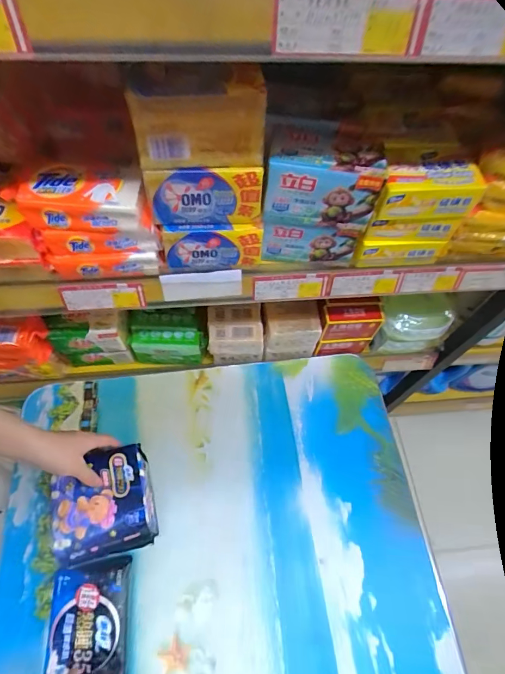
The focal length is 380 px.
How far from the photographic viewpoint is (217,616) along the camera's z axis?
50.9 centimetres

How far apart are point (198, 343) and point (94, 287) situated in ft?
0.738

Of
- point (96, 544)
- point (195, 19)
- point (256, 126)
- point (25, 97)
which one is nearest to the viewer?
point (195, 19)

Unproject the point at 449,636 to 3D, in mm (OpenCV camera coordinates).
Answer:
(257, 390, 499)

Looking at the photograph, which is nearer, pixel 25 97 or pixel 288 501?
pixel 25 97

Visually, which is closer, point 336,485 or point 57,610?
point 57,610

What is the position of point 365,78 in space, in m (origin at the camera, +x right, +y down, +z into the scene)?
(0.129, -0.293, 0.435)

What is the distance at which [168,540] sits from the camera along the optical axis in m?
0.550

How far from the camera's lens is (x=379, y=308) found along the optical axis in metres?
0.630

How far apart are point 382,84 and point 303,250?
217mm

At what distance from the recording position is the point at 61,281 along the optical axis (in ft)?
1.425

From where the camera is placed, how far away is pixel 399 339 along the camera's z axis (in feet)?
2.270

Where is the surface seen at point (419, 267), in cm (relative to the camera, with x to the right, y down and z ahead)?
(20.7, -8.7, 47.4)

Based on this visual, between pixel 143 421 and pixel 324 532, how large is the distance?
12.77 inches

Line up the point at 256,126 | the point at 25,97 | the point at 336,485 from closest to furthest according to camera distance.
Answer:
the point at 256,126 → the point at 25,97 → the point at 336,485

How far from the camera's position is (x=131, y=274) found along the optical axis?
1.442 feet

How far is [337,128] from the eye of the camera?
387 millimetres

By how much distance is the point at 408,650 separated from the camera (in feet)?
1.620

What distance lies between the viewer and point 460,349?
26.77 inches

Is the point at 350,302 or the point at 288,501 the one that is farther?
the point at 350,302

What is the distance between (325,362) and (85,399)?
41.5cm

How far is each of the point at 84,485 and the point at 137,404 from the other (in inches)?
6.51

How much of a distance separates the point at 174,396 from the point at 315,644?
39.4 centimetres
